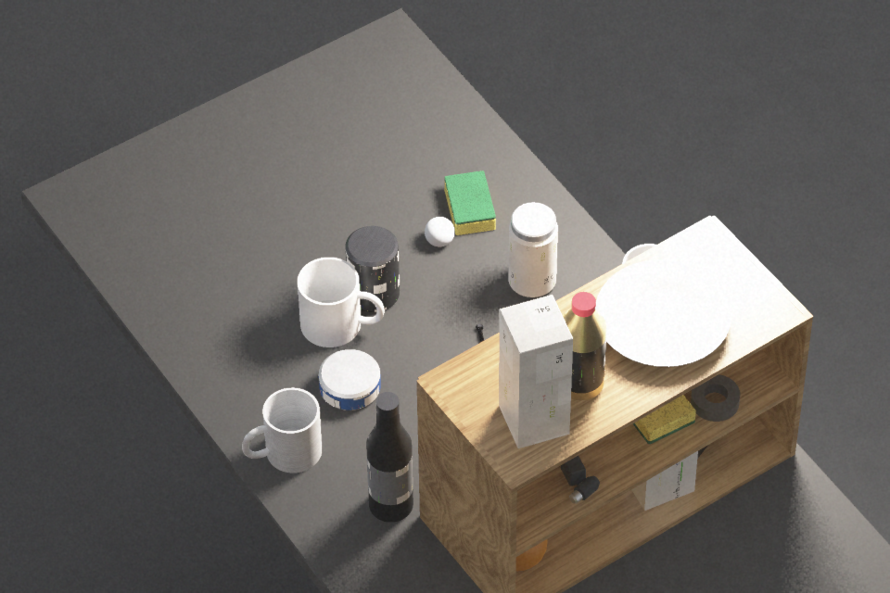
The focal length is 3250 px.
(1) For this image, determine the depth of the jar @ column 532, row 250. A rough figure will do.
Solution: ~4.5 m
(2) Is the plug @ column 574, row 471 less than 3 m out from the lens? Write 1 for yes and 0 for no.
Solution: 0
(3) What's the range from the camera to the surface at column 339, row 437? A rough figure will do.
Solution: ~4.5 m
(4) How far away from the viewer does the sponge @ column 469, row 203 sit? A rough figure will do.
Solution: ~4.7 m
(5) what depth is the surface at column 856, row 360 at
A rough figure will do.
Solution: ~5.4 m
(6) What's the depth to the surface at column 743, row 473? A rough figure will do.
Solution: ~4.4 m
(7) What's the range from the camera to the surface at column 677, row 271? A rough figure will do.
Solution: ~4.2 m
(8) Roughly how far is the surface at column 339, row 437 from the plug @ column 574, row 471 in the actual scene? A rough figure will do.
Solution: ~0.4 m
